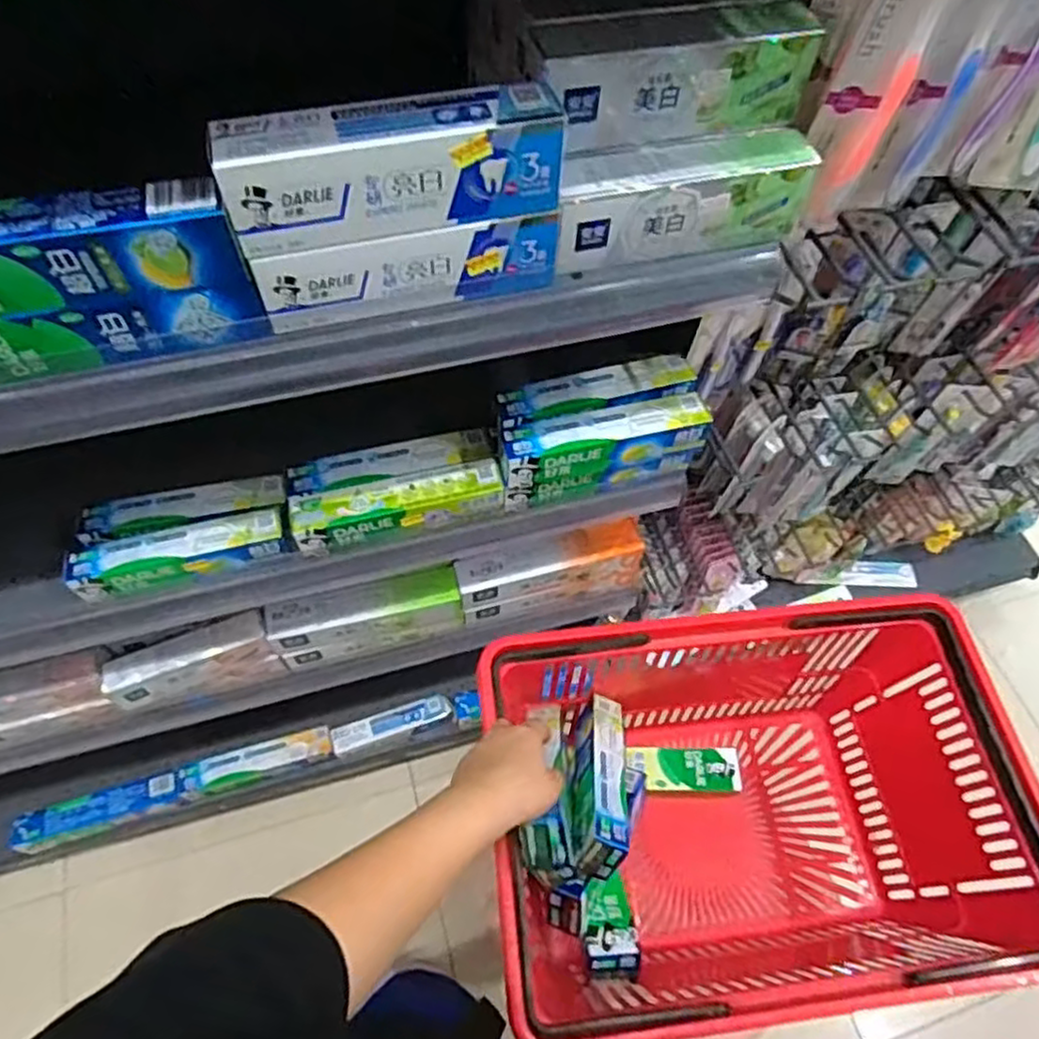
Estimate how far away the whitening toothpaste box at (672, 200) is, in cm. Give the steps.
Endpoints: (559, 218), (816, 176)
Physical span ≈ 17.4 cm
Span in pixels = √((816 - 559)² + (218 - 176)²) = 260 px
Focal length ≈ 700 px
Distance = focal length · physical span / span in pixels = 700 · 17.4 / 260 = 46.8 cm
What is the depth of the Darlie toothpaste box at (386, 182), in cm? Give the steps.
Endpoints: (218, 192), (564, 142)
Physical span ≈ 19.5 cm
Span in pixels = √((564 - 218)² + (192 - 142)²) = 350 px
Distance = focal length · physical span / span in pixels = 700 · 19.5 / 350 = 39.0 cm
